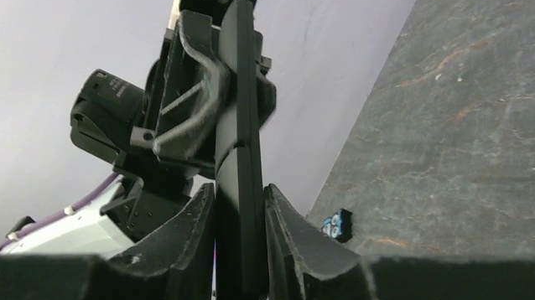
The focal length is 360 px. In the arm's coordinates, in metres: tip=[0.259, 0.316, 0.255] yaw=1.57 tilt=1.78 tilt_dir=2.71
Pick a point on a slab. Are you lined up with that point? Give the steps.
Slab: pixel (238, 139)
Where the gripper would land, going straight down: (240, 190)
Offset right in the picture ≈ 0.021 m
Offset up in the picture ≈ -0.004 m
Picture right, in the arm's axes = (cos(yaw), sin(yaw)) = (cos(1.57), sin(1.57)) = (0.001, 1.000)
Picture up, in the arm's axes = (-sin(yaw), cos(yaw)) = (-1.000, 0.001)
Move = offset right · picture right + offset up · picture up = 0.021 · (0.001, 1.000) + (-0.004) · (-1.000, 0.001) = (0.004, 0.021) m
New position = tip + move = (0.259, 0.316) + (0.004, 0.021) = (0.263, 0.337) m
Distance to move = √(0.004² + 0.021²) = 0.021 m
Lined up (within 0.02 m)? 0.021 ≥ 0.02, so no
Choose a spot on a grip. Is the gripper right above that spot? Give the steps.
Grip: pixel (238, 199)
Where the gripper would land, going straight down: (240, 190)
Offset right in the picture ≈ 0.009 m
Offset up in the picture ≈ -0.024 m
Picture right, in the arm's axes = (cos(yaw), sin(yaw)) = (cos(1.57), sin(1.57)) = (0.001, 1.000)
Picture up, in the arm's axes = (-sin(yaw), cos(yaw)) = (-1.000, 0.001)
Move = offset right · picture right + offset up · picture up = 0.009 · (0.001, 1.000) + (-0.024) · (-1.000, 0.001) = (0.024, 0.009) m
New position = tip + move = (0.259, 0.316) + (0.024, 0.009) = (0.283, 0.325) m
Distance to move = √(0.024² + 0.009²) = 0.026 m
Lined up (within 0.02 m)? 0.026 ≥ 0.02, so no
